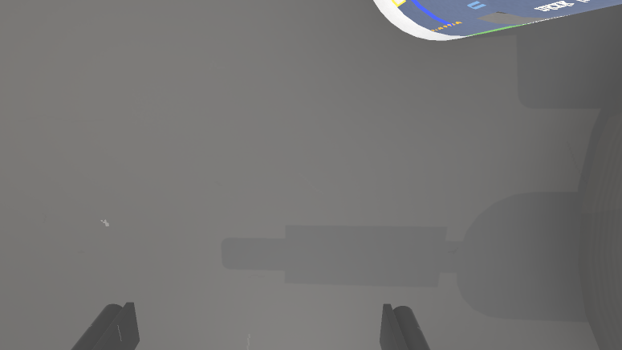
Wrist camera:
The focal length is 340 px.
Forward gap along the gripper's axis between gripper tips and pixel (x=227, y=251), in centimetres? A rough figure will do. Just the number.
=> 4
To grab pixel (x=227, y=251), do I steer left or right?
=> left
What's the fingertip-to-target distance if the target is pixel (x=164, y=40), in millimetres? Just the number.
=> 90
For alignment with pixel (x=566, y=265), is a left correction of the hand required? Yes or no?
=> No.
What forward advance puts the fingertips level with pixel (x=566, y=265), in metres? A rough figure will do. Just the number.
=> 0.03
